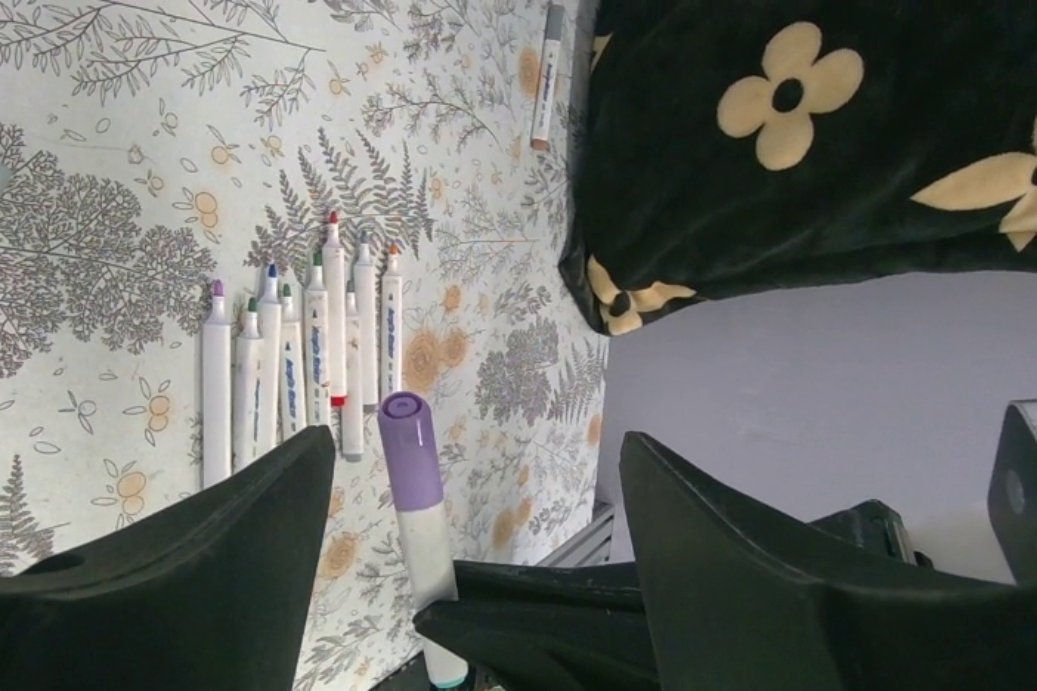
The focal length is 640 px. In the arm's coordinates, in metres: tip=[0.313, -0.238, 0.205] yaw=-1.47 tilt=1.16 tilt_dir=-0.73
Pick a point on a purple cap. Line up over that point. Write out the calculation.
Purple cap: at (404, 452)
Going straight down, the gripper lands at: (50, 356)
Gap right in the image ≈ -0.011 m (measured in the arm's xy plane; from this camera angle, the point appears right of the landing spot)
Gap up in the image ≈ -0.002 m
Image right, in the arm's axes = (cos(yaw), sin(yaw)) = (cos(-1.47), sin(-1.47)) = (0.101, -0.995)
Image up, in the arm's axes = (-sin(yaw), cos(yaw)) = (0.995, 0.101)
Move = gap right × image right + gap up × image up = -0.011 × (0.101, -0.995) + (-0.002) × (0.995, 0.101) = (-0.003, 0.011) m
Target = tip + move = (0.313, -0.238) + (-0.003, 0.011) = (0.310, -0.227) m
Length of the move = √((-0.003)² + 0.011²) = 0.011 m
Lined up already (within 0.02 m)? 0.011 < 0.02, so yes
